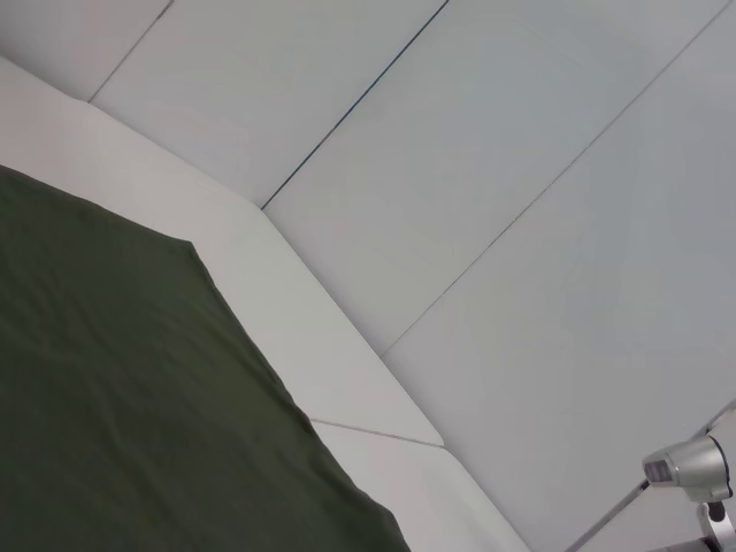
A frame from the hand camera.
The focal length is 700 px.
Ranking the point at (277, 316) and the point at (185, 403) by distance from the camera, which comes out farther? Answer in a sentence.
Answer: Comparing how far the point at (277, 316) and the point at (185, 403) are from the camera, the farther is the point at (277, 316).
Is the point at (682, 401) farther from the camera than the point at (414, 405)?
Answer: No.
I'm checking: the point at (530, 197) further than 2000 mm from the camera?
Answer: No.
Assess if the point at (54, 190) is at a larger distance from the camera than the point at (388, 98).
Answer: No.
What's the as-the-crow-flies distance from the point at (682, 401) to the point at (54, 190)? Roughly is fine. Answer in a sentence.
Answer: Measured point to point, the point at (682, 401) and the point at (54, 190) are 753 mm apart.
